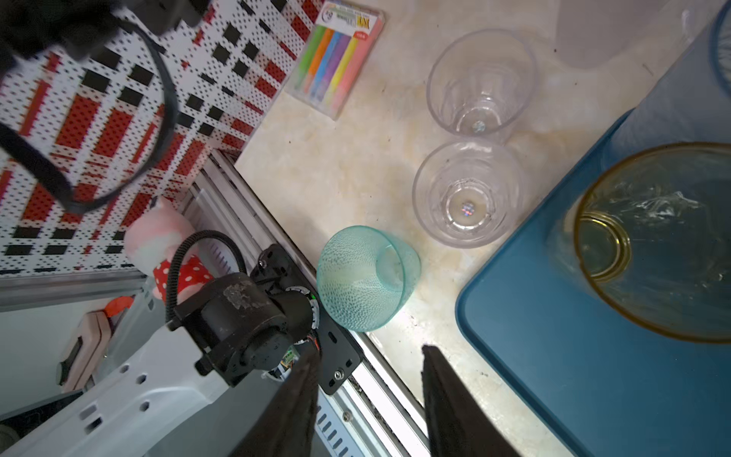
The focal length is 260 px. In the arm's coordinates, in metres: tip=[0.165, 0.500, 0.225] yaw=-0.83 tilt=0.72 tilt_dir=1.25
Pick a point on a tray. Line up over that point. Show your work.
Tray: at (628, 391)
Spot straight below the gripper: (443, 302)
Offset right in the image: about 0.152 m
Offset up in the image: about -0.062 m
Image right, in the arm's axes = (cos(yaw), sin(yaw)) = (cos(-0.83), sin(-0.83)) = (0.675, -0.738)
Image up, in the arm's axes = (-sin(yaw), cos(yaw)) = (0.738, 0.675)
Move = offset right * image right + offset up * image up = 0.152 * (0.675, -0.738) + (-0.062) * (0.738, 0.675) = (0.057, -0.154) m
Goal = tip + move = (0.165, 0.500) + (0.057, -0.154) = (0.222, 0.346) m
Distance to move = sqrt(0.057^2 + (-0.154)^2) = 0.164 m
Lined up already (within 0.02 m)? 0.164 >= 0.02, so no
